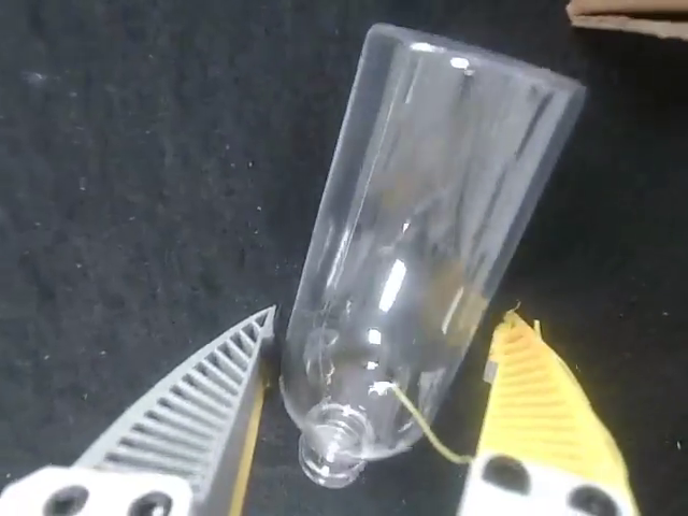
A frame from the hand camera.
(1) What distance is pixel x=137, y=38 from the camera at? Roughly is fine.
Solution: 0.12 m
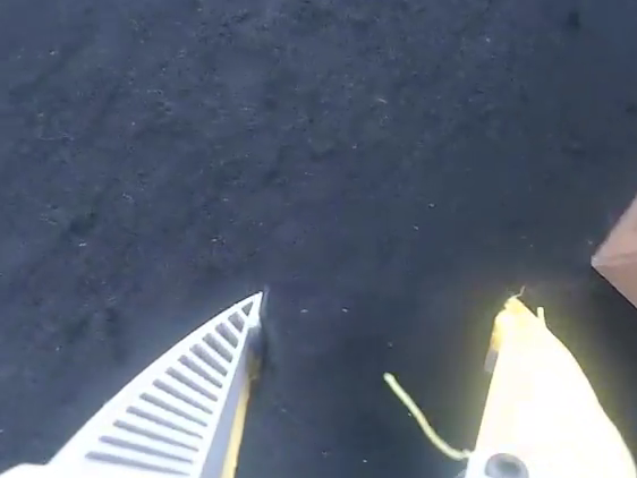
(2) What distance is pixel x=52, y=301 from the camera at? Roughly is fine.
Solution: 0.20 m
